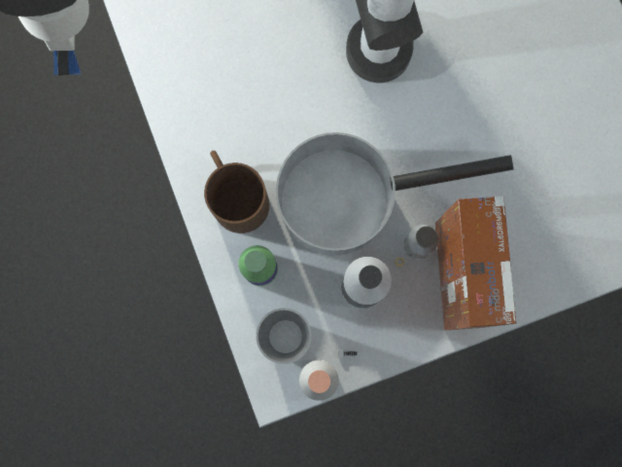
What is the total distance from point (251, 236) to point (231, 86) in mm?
237

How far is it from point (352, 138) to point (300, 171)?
0.116 meters

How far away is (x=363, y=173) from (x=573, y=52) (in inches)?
14.97

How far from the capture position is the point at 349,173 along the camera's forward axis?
1377 millimetres

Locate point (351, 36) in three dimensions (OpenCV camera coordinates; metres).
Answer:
(0.061, -0.299, 1.372)

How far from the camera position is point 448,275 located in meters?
1.273

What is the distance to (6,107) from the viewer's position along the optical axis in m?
2.287

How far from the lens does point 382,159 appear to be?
1.289 m

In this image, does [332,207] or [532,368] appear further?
[532,368]

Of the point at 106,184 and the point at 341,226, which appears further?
the point at 106,184

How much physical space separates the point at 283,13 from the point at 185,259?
37.68 inches

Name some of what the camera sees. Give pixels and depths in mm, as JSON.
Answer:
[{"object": "cup", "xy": [283, 336], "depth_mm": 1346}, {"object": "bottle", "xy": [319, 379], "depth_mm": 1206}]

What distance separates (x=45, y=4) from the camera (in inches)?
32.79

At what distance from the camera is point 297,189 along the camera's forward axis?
1374 mm

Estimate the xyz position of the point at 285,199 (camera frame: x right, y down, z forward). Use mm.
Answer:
(-39, -51, 1372)

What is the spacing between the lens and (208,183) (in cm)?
127.0

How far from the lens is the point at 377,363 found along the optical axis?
52.94 inches
